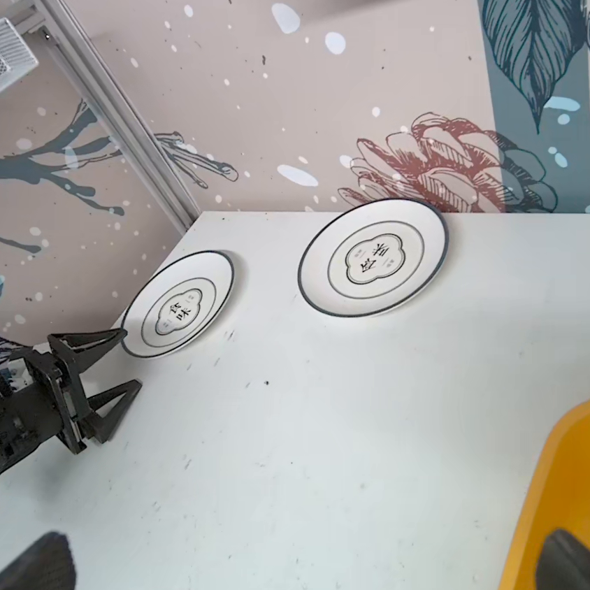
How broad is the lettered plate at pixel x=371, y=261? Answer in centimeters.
Around 18.1 centimeters
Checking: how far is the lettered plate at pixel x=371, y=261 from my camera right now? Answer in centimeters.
Around 55.3 centimeters
